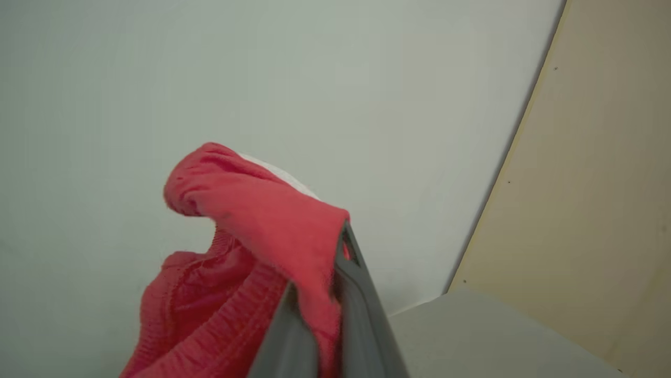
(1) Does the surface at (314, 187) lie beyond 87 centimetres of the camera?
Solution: no
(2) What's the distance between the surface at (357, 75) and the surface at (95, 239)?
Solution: about 49.5 centimetres
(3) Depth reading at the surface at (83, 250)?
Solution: about 33.9 centimetres
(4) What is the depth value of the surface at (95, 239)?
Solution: about 34.3 centimetres
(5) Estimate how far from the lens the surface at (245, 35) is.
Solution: about 35.8 centimetres
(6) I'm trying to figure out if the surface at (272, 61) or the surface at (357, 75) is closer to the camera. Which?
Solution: the surface at (272, 61)
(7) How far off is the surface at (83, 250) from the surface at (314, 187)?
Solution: about 36.9 centimetres
